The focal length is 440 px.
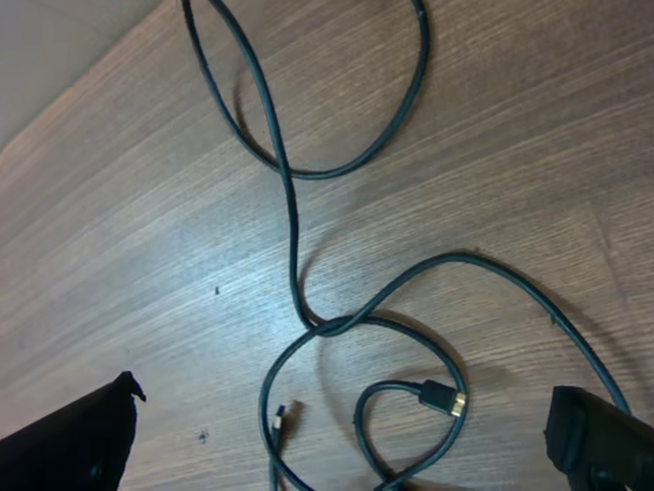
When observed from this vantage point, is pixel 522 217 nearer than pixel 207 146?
Yes

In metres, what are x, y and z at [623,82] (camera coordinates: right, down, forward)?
(0.157, -0.086, 0.225)

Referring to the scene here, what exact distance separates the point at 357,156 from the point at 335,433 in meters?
0.196

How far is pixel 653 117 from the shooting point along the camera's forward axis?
0.220 meters

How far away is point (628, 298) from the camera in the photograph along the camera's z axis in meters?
0.228

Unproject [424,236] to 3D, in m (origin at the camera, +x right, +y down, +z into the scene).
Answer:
(0.062, -0.006, 0.280)

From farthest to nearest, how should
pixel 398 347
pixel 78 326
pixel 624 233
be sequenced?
pixel 78 326, pixel 398 347, pixel 624 233

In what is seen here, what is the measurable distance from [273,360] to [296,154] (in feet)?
0.510

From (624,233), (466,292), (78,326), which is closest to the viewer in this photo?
(624,233)

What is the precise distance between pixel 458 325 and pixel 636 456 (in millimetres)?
208

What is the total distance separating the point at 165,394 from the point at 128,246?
13.7 cm

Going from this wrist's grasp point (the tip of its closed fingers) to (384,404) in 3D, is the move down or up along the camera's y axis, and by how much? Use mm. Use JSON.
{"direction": "down", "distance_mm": 73}

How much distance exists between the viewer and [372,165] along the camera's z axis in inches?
11.58

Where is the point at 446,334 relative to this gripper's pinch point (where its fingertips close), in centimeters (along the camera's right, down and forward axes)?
(7.1, 2.2, 18.1)

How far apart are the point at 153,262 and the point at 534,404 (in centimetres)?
31.9

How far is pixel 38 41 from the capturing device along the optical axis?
1.264ft

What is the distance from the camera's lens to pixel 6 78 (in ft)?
1.356

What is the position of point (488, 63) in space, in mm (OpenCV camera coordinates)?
(96, -108, 257)

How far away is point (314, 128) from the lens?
1.030 ft

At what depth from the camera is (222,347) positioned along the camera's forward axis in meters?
0.361

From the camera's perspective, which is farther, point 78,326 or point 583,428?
point 78,326

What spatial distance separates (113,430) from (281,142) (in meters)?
0.252

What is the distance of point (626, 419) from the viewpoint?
0.073m

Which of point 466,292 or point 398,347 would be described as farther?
point 398,347

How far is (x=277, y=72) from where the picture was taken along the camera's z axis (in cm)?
32.7

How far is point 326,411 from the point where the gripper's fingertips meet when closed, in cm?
24.0

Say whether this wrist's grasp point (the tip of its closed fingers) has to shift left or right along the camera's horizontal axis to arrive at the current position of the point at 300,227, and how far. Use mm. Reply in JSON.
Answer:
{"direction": "left", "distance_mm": 23}
